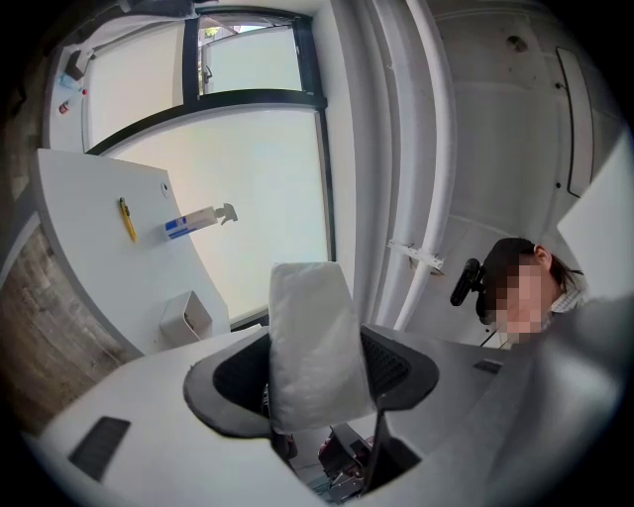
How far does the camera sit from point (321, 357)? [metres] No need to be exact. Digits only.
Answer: 0.09
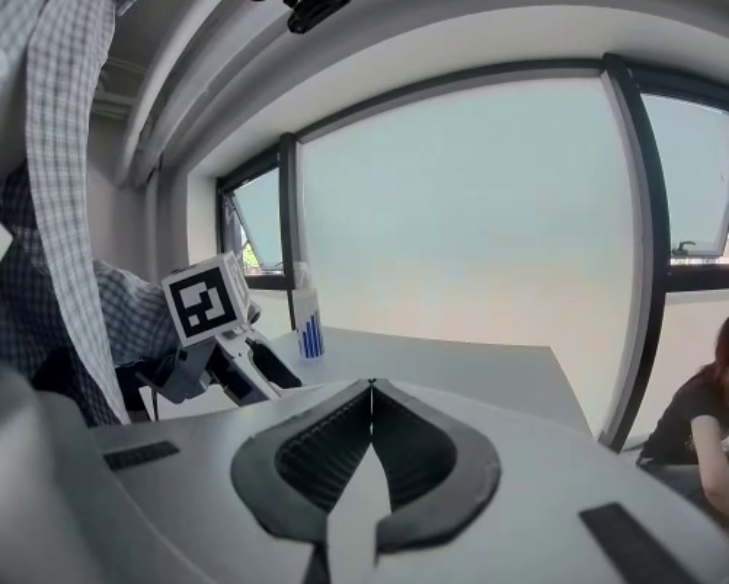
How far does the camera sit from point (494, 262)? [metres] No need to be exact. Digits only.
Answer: 0.76
